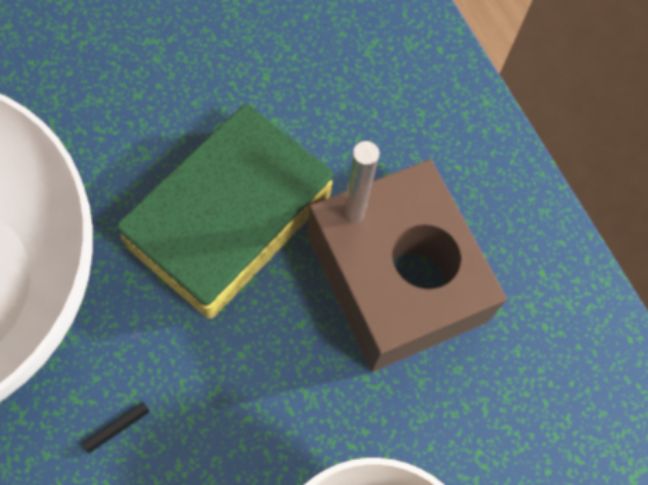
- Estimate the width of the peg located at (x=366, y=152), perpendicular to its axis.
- 0.9 centimetres
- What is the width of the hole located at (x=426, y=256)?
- 3.0 centimetres
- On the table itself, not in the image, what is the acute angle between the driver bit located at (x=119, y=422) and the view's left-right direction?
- 36°
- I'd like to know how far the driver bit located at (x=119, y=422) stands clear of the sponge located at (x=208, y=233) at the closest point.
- 4.6 centimetres
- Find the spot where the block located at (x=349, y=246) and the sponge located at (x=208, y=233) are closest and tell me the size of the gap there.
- 0.5 centimetres
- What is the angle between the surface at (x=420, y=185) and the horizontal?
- 0°
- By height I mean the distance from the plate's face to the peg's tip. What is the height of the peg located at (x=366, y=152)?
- 5.6 centimetres
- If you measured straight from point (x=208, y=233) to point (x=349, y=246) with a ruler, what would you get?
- 6.3 centimetres
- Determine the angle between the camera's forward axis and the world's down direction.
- 22°
